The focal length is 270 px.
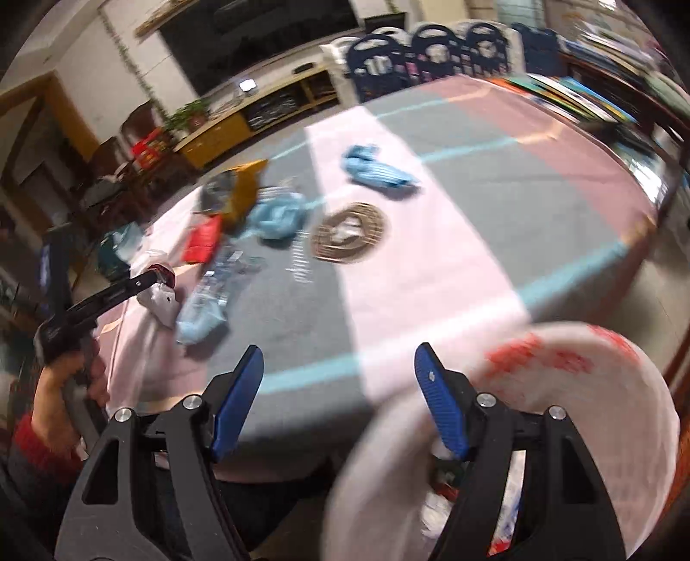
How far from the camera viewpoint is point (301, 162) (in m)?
0.404

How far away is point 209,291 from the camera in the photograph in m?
0.254

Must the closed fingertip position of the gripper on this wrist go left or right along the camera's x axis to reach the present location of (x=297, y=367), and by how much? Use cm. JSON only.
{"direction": "left", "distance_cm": 3.7}

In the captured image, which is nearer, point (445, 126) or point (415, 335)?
point (415, 335)

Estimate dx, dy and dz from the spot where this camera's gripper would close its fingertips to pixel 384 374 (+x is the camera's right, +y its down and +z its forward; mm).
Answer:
(28, 30, 47)

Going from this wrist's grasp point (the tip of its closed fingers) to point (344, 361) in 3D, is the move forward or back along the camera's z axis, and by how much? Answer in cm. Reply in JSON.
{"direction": "forward", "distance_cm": 6.2}

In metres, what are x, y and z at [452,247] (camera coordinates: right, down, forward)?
(0.095, -0.029, 0.216)

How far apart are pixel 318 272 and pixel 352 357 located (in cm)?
9.2

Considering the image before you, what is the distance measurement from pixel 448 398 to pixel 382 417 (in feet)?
0.298

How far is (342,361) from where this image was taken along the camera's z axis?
0.192 m

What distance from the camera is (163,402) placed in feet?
0.726

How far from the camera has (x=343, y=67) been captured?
109.0cm

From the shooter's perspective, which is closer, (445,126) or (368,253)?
(368,253)

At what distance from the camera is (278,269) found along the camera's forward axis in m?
0.272

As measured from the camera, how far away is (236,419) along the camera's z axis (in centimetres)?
7.8

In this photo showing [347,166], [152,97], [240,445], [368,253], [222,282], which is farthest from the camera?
[152,97]

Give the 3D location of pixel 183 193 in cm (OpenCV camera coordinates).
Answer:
(-147.3, -79.7, 204.7)

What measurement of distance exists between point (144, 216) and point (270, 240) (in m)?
2.611

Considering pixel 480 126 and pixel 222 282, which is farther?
pixel 480 126

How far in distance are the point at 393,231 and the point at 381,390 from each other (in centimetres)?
14.6

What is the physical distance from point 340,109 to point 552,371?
2.259 m

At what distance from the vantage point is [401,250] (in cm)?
23.2

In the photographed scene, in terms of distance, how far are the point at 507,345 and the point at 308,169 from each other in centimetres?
35.2

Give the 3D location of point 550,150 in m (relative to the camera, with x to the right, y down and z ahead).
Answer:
(0.277, -0.172, 0.240)

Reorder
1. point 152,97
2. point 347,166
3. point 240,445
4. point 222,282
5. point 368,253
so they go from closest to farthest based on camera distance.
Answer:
point 240,445
point 368,253
point 222,282
point 347,166
point 152,97

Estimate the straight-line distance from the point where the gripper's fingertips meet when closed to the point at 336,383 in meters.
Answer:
0.067

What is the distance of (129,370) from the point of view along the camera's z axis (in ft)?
0.887
